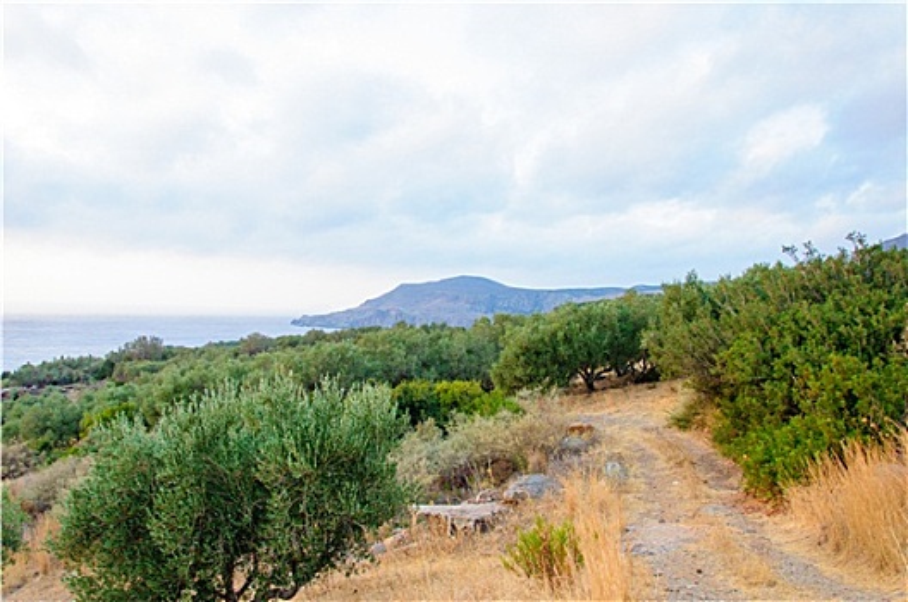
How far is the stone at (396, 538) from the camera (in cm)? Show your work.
Edges: (384, 548), (409, 531)
Physical size ≈ 37.1 cm
Size in the image = √((409 − 384)² + (548 − 531)²) = 30 px
Focal length ≈ 570 px
Distance from the camera = focal length × physical size / size in the image = 570 × 37.1 / 30 = 704.9 cm
